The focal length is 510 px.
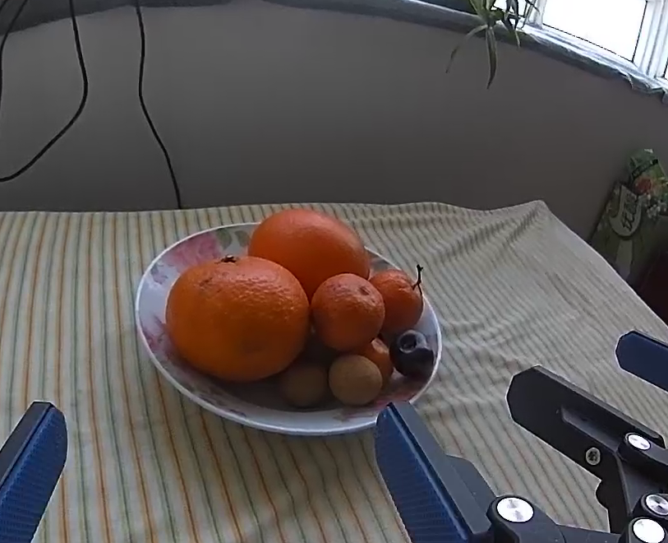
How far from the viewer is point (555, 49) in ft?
2.041

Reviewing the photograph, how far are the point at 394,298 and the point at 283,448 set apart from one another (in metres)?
0.103

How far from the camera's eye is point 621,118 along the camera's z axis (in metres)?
0.744

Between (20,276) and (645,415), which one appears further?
(645,415)

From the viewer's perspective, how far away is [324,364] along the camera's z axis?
0.260 metres

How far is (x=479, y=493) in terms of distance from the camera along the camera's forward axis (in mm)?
84

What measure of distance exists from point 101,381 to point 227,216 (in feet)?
0.643

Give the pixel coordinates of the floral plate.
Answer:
[159,281]

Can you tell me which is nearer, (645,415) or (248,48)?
(645,415)

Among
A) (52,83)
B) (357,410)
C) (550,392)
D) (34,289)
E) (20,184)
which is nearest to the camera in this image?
(550,392)

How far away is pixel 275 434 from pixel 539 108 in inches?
24.72

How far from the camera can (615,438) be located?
0.378 ft

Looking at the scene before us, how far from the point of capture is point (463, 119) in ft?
2.084

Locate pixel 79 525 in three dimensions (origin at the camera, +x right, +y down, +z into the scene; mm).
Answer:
(-103, 110, 176)

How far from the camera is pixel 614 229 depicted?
2.750ft

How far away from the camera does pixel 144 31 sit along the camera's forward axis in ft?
1.371

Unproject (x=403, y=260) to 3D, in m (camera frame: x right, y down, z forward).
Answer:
(0.057, -0.009, 0.413)

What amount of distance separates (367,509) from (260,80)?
17.15 inches
